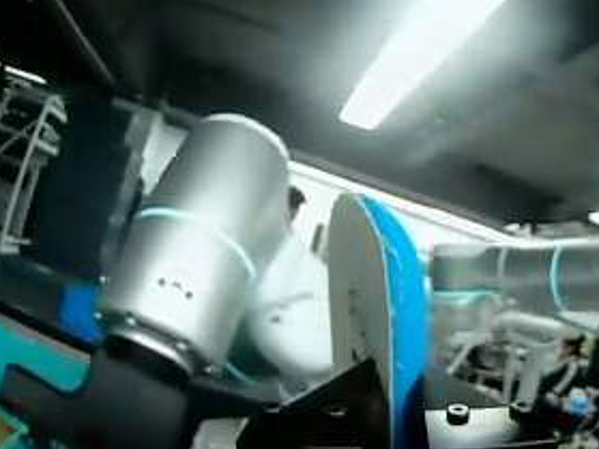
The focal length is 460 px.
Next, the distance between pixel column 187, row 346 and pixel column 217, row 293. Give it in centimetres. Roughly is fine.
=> 4 centimetres
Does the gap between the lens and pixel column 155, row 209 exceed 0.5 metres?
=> no
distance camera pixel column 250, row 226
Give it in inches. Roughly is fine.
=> 12 inches
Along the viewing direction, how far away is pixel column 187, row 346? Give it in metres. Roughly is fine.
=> 0.26 metres
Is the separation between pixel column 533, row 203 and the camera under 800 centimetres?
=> yes
